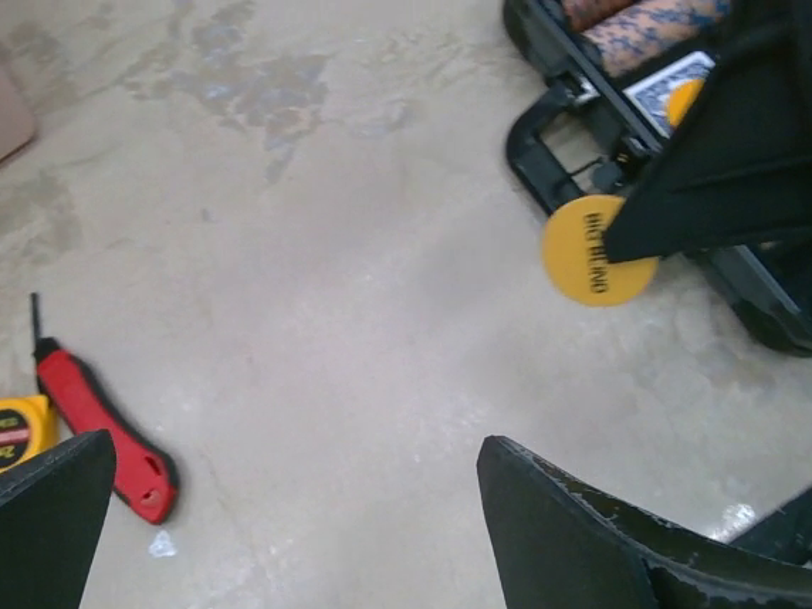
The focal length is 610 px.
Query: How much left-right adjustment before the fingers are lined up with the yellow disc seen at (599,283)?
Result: right: 12.5 centimetres
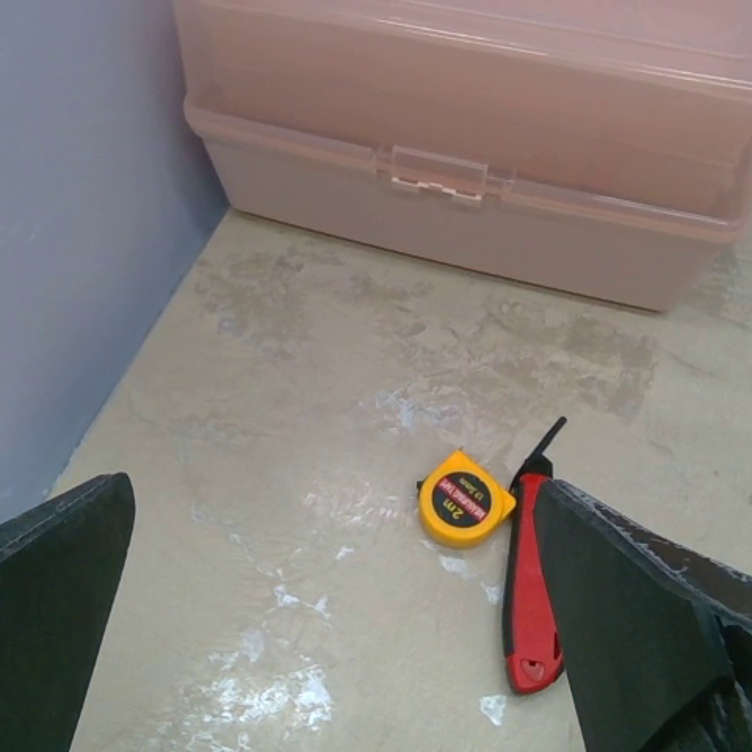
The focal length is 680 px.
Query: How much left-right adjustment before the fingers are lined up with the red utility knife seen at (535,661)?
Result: right: 10.9 centimetres
